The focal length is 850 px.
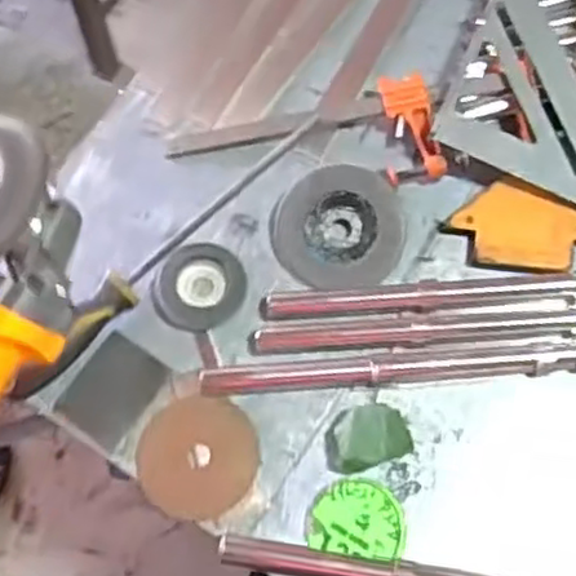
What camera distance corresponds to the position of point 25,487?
1.51 meters

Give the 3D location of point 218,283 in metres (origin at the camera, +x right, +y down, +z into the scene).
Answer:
(-0.052, -0.004, 0.647)

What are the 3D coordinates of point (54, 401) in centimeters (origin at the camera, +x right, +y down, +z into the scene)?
(-16.7, 8.0, 62.8)

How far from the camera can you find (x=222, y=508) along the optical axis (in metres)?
0.60

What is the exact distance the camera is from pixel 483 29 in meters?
0.64

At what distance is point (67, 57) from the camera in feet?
5.96

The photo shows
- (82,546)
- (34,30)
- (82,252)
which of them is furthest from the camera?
(34,30)

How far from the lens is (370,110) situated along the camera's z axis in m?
0.67

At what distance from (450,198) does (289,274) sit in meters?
0.14

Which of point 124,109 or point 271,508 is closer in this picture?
point 271,508

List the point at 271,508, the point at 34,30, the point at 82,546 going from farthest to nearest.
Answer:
the point at 34,30, the point at 82,546, the point at 271,508

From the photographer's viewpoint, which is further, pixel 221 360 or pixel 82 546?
pixel 82 546

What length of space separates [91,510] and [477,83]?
111.2 centimetres

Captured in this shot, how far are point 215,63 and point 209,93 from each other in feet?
0.09

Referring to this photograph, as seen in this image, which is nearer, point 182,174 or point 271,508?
point 271,508

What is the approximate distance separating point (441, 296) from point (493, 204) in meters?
0.08

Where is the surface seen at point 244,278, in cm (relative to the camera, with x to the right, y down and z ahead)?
(-3.2, -0.8, 64.5)

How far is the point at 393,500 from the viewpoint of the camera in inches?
23.21

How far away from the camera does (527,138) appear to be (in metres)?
0.62

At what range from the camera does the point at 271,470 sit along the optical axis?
1.964ft

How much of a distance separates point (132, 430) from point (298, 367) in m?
0.13

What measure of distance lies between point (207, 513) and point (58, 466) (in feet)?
3.27

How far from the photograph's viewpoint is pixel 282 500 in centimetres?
59.3
